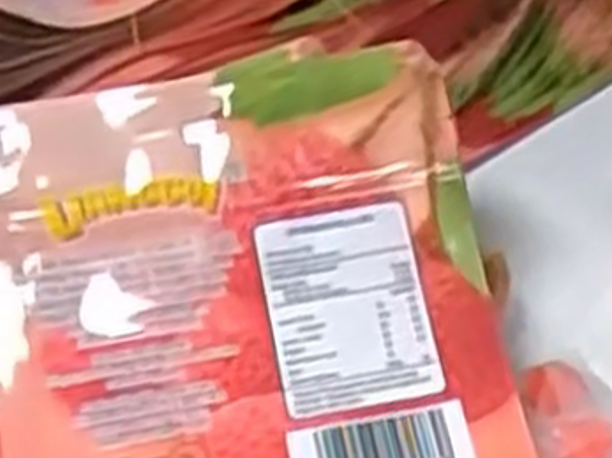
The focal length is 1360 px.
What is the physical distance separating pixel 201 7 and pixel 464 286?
0.16 metres

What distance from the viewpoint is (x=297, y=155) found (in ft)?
1.48

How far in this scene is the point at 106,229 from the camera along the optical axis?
1.477 ft

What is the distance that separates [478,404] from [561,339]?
99mm

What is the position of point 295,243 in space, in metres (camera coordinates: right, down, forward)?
(-0.003, 0.005, 0.447)

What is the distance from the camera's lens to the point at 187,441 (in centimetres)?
42.0

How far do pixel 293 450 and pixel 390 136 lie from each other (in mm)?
111

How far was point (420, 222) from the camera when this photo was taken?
451 mm

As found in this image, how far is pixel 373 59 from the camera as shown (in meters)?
0.45

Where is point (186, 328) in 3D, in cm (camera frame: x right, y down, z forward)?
(-3.8, 3.2, 43.8)

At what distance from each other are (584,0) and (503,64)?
2.05 inches

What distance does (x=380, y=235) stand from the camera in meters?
0.45

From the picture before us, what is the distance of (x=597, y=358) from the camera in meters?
0.48

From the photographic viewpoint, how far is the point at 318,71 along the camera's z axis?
45.5cm

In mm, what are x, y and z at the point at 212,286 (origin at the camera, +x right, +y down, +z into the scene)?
(-30, 19, 443)

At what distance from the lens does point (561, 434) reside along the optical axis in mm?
438

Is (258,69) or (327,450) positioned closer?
(327,450)

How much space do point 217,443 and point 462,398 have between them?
7.7 cm

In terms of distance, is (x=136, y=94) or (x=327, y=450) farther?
(x=136, y=94)

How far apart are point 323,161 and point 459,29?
14.7 centimetres
